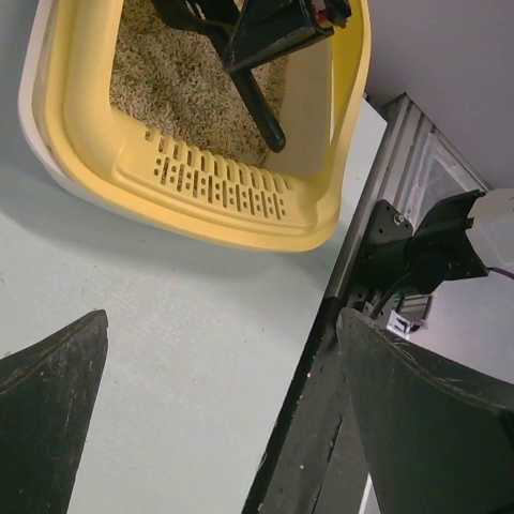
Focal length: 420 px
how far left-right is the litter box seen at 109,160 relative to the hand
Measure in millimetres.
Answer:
76 millimetres left
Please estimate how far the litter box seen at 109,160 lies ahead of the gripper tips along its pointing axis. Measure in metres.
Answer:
roughly 0.149 metres
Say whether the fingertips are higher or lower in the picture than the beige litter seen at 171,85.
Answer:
lower
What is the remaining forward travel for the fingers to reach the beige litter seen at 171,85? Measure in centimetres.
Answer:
roughly 30.8 centimetres
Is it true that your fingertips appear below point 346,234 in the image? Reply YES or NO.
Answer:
YES
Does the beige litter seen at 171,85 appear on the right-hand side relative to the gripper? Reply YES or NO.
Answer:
NO
